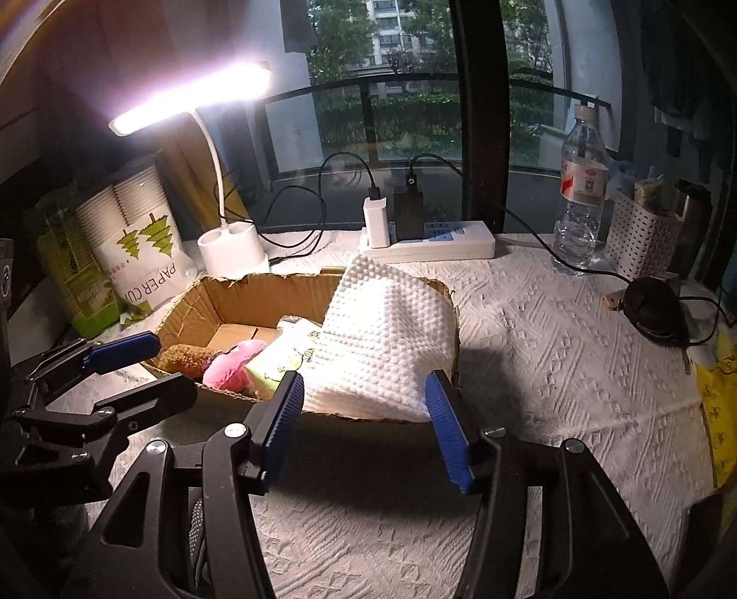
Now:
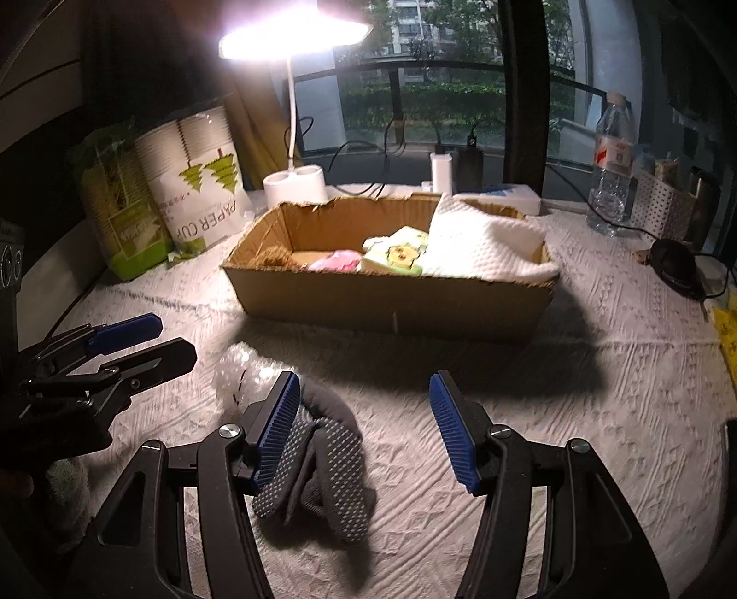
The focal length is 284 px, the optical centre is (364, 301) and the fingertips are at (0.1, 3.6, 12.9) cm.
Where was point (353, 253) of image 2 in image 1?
[257, 343]
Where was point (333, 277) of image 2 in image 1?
[211, 393]
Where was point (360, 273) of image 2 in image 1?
[230, 395]
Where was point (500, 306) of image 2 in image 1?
[384, 436]
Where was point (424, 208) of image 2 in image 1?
[333, 284]
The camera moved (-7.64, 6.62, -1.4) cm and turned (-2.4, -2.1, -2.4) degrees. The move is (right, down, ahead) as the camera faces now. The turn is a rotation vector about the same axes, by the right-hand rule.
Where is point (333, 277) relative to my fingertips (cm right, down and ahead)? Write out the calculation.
Same point in image 1: (211, 393)
Lens distortion: too large to triangulate
Depth by eye ≈ 18.8 cm
Right of the camera = (x - centre x) × depth / focal length = (333 - 364) × 18.8 / 284 = -2.1 cm
Down from the camera = (y - centre y) × depth / focal length = (277 - 301) × 18.8 / 284 = -1.6 cm
From the fingertips = (right, down, depth) - fingertips = (-2.1, -1.6, 18.8) - (0.1, 3.6, 12.9) = (-2.2, -5.2, 5.9) cm
If I closed now, would that point be between the fingertips? no
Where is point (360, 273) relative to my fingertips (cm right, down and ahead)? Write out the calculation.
Same point in image 1: (230, 395)
Lens distortion: too large to triangulate
Depth by eye ≈ 18.0 cm
Right of the camera = (x - centre x) × depth / focal length = (360 - 364) × 18.0 / 284 = -0.3 cm
Down from the camera = (y - centre y) × depth / focal length = (273 - 301) × 18.0 / 284 = -1.8 cm
From the fingertips = (right, down, depth) - fingertips = (-0.3, -1.8, 18.0) - (0.1, 3.6, 12.9) = (-0.4, -5.4, 5.1) cm
If I closed now, would that point be between the fingertips? no
